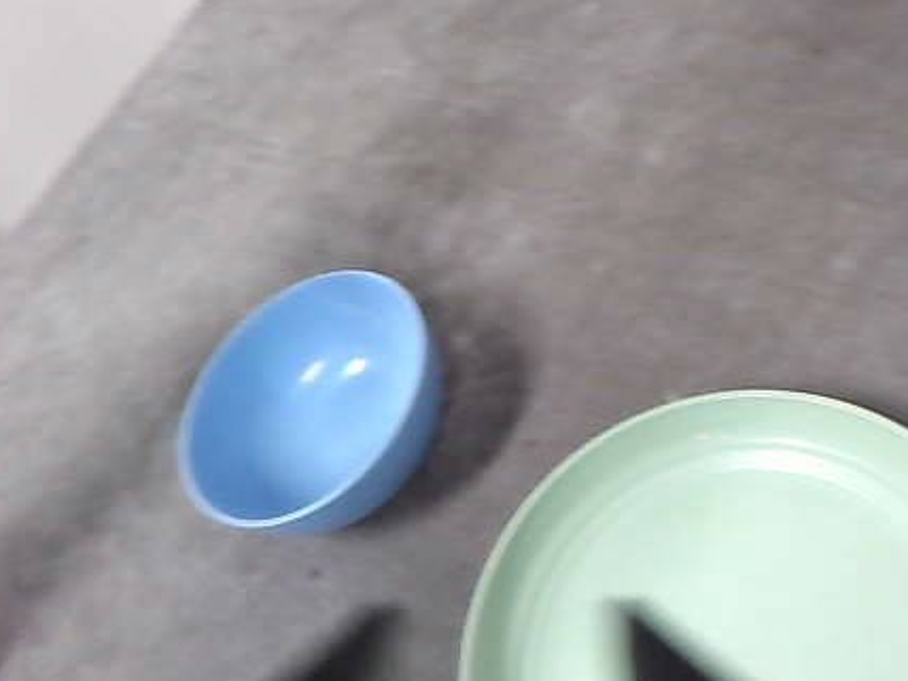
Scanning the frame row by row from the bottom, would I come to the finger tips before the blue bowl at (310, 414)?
Yes.
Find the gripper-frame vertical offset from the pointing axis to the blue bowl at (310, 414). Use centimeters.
11.4 cm down.
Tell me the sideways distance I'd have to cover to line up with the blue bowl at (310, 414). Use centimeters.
9.9 cm to the left.
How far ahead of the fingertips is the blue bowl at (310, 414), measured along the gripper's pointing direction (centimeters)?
35.8 cm.
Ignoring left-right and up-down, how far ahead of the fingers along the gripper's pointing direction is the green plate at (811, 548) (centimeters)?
20.3 cm.
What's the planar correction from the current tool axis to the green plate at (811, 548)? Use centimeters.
11.3 cm to the right, 10.4 cm down.
